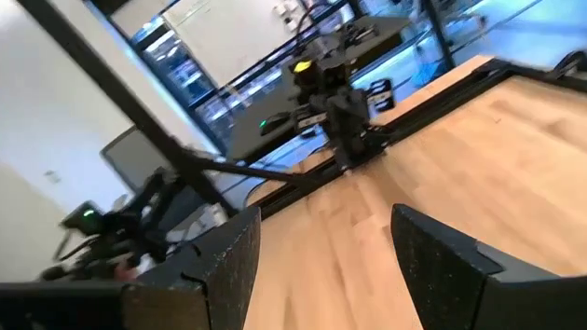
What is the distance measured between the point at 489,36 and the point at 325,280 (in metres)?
3.226

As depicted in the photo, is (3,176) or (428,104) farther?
(3,176)

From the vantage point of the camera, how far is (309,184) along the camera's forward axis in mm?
754

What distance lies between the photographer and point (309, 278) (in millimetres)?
539

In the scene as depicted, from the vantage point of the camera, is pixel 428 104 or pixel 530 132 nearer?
pixel 530 132

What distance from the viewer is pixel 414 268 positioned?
0.087 metres

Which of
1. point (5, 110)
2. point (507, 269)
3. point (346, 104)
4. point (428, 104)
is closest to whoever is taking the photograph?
point (507, 269)

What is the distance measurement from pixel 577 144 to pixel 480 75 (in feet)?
1.031

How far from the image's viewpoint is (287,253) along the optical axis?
627mm

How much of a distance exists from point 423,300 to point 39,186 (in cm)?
328.4

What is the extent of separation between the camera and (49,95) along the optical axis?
8.485 feet

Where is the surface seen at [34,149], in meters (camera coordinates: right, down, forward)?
(-2.144, -0.127, 2.527)

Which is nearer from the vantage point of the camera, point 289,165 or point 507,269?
point 507,269

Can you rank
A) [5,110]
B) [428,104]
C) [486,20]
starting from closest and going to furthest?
[428,104], [5,110], [486,20]

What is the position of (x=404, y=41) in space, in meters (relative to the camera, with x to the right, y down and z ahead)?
(0.350, -0.388, 0.944)

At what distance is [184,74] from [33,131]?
1.509 meters

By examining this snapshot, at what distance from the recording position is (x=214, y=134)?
12.279ft

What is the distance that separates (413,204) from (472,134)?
19.7 cm

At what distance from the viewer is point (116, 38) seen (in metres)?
3.168

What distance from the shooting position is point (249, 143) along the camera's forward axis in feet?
3.691

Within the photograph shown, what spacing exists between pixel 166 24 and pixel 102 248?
10.282 ft

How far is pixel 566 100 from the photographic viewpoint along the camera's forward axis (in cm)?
51.8

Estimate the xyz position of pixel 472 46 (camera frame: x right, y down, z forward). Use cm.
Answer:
(171.0, -113.3, 284.2)
